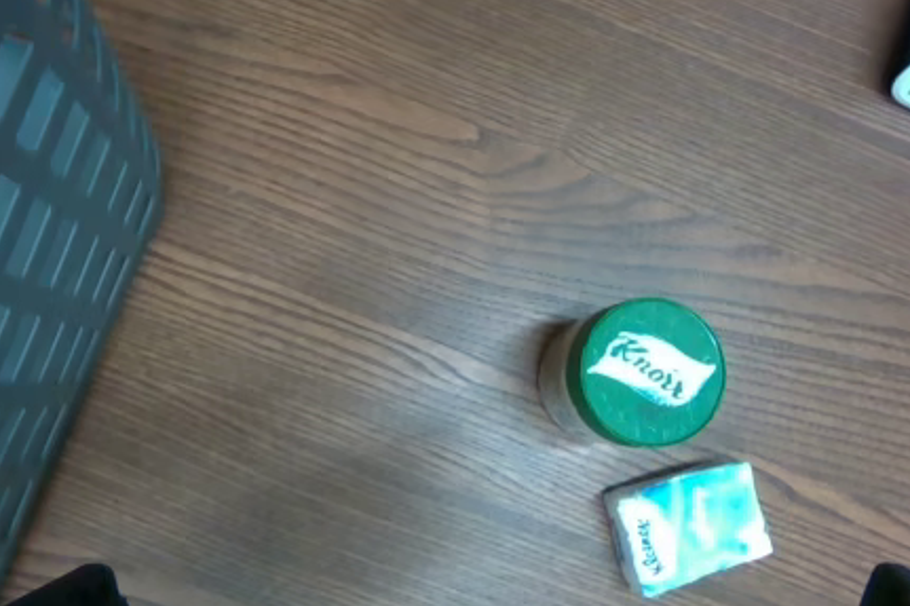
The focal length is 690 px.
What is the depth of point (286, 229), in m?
0.370
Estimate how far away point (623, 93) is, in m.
0.394
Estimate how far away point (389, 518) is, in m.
0.364
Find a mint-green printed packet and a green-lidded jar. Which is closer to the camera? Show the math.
Mint-green printed packet: pixel (689, 522), depth ~ 35.0 cm
Green-lidded jar: pixel (632, 364), depth ~ 29.4 cm
Comparison: 29.4 < 35.0
Closer: green-lidded jar
